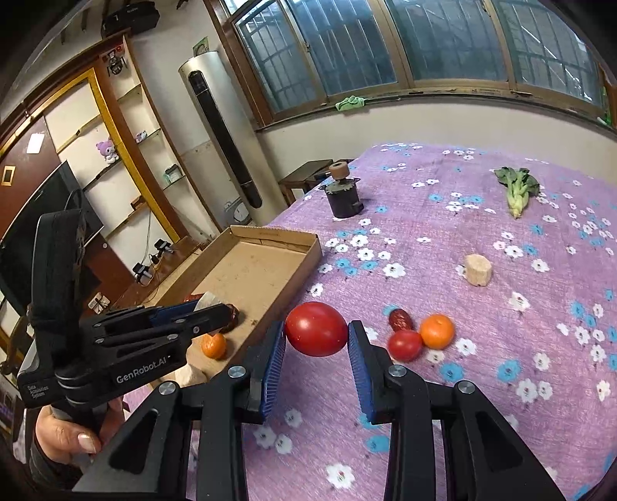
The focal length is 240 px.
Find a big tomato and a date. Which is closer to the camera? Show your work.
Big tomato: pixel (316, 329), depth: about 11.2 cm
Date: pixel (399, 319), depth: about 21.6 cm
Depths: 11.2 < 21.6
Answer: big tomato
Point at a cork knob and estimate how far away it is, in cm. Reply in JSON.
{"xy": [339, 169], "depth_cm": 37.8}
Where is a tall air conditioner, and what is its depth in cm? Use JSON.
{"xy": [204, 75], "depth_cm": 121.2}
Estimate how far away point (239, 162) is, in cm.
170.3
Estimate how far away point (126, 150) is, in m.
1.243
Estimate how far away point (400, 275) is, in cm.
27.8
